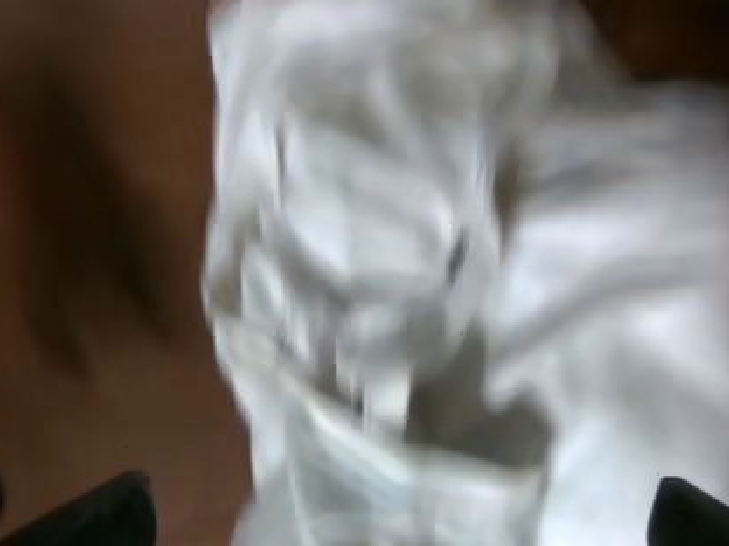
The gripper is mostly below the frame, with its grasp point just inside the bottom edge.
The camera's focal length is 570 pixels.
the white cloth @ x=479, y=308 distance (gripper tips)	0.116 m.
